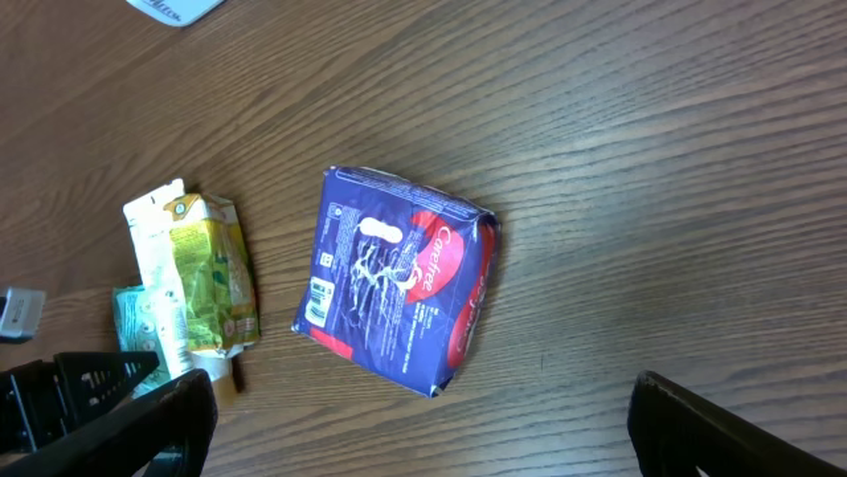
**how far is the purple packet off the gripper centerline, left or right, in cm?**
left by 1.1

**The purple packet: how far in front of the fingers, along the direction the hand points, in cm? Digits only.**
17.0

